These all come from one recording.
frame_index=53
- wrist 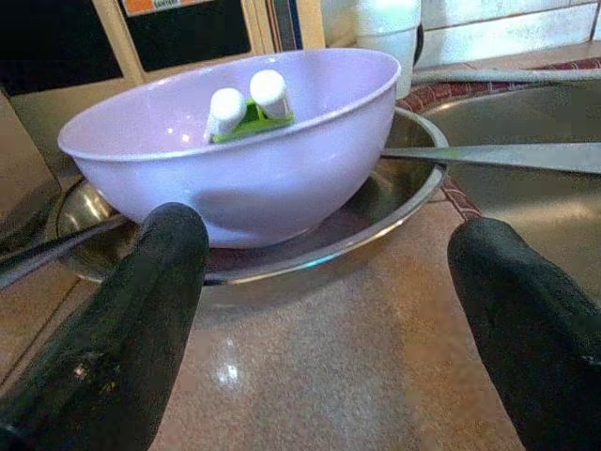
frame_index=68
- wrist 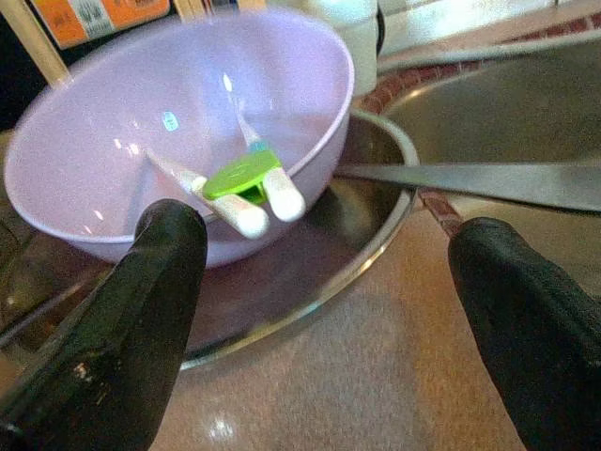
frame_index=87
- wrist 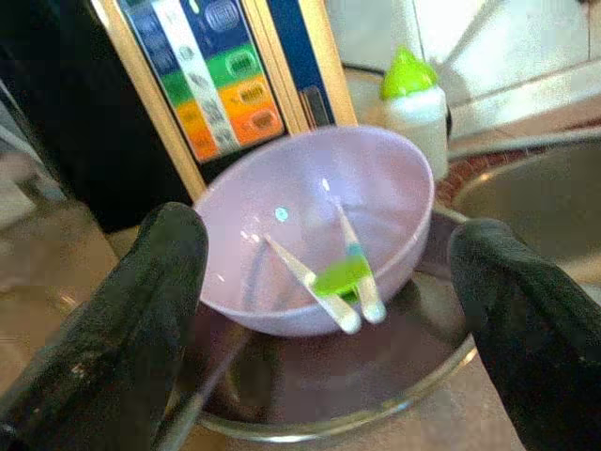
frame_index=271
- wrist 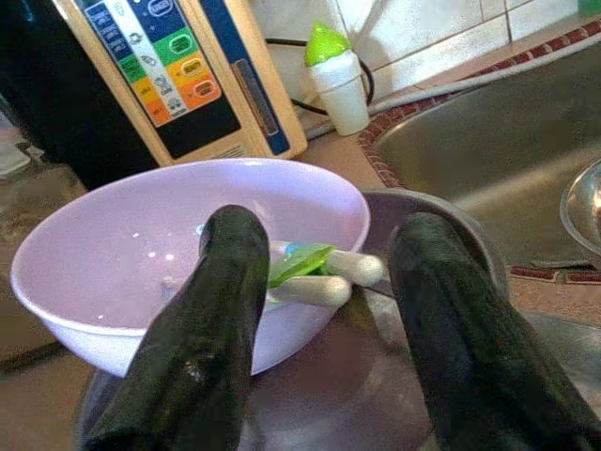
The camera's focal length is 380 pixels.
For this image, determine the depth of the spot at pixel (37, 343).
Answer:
Depth: 26.1 centimetres.
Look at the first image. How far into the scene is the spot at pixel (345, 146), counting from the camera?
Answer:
That's 12.9 centimetres.
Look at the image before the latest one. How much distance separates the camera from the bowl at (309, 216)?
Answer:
Roughly 25.2 centimetres from the viewpoint.
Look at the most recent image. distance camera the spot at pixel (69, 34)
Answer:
I'd estimate 30.1 centimetres.
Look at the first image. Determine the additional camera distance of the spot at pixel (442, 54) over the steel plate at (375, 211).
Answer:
Estimated 22.2 centimetres.
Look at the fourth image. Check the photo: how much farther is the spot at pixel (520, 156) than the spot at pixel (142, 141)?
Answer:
About 10.5 centimetres.
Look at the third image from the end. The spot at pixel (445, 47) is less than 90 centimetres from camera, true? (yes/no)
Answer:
yes
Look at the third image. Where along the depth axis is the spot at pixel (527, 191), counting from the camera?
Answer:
Depth: 35.2 centimetres.
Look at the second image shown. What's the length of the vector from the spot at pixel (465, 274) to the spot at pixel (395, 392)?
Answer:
~4.5 centimetres
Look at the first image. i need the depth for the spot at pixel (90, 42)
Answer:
Its depth is about 23.4 centimetres.
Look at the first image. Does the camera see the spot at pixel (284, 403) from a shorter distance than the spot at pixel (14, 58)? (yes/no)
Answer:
yes
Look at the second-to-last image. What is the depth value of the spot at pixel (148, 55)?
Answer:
Close to 24.4 centimetres.
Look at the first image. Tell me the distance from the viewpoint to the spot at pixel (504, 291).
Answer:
Around 7.6 centimetres.
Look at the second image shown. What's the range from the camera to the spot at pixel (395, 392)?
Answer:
Approximately 11.4 centimetres.
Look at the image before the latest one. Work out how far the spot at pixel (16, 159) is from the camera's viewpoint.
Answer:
Somewhere near 21.6 centimetres.
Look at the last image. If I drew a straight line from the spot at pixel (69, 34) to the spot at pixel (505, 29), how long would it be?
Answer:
Somewhere around 49.3 centimetres.
